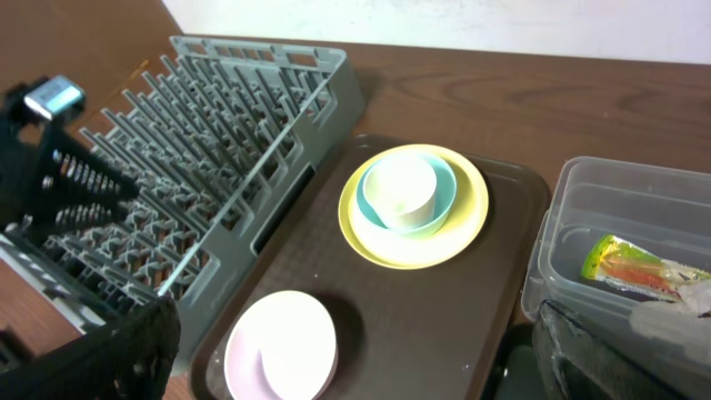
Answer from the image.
- Tell me whether the jaws would still fall short of the white bowl at pixel (280, 353) once pushed 53 centimetres along their axis.
- No
- What's the distance from the claw tips to the blue bowl at pixel (446, 192) in centimeters? Write numbers in words.
- Thirty-three centimetres
- How far across, left or right, is the white bowl at pixel (280, 353) from the jaws in centimeters? Write numbers in words.
- Eight centimetres to the left
- In image terms, is the plate at pixel (391, 250) left of the end effector?
- No
- Quick one: depth of the small white cup at pixel (401, 178) in centimeters? Write numbers in words.
- Thirty-eight centimetres
- Hey, is the snack wrapper at pixel (623, 266) within 80 centimetres of your fingertips right now?
- Yes
- If the hand keeps moving straight where it points, how far until the fingertips are level with the plate at pixel (391, 250) in centimeters? Write numbers in words.
- Twenty-nine centimetres
